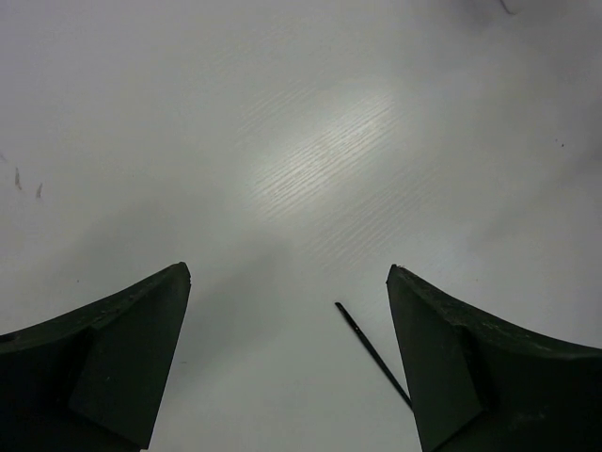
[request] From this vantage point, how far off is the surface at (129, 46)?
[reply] about 29.3 centimeters
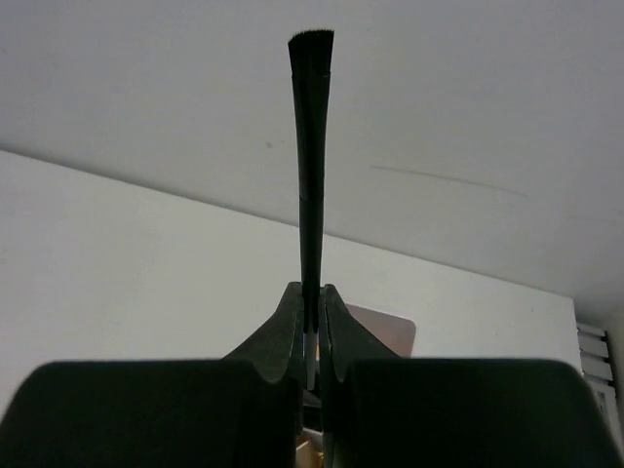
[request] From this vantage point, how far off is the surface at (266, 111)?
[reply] about 44.9 centimeters
